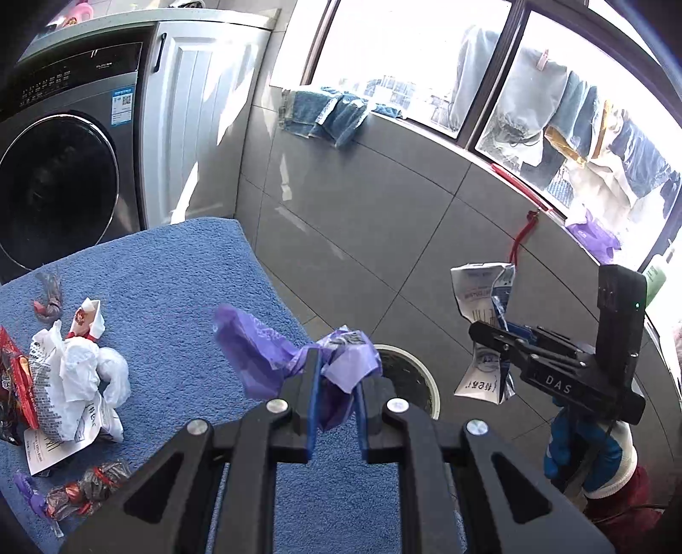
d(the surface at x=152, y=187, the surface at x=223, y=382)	0.795 meters
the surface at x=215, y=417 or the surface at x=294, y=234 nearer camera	the surface at x=215, y=417
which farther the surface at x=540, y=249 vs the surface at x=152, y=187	the surface at x=152, y=187
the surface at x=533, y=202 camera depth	0.388 meters
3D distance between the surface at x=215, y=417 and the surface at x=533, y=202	0.607 meters
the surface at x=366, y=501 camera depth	0.183 meters
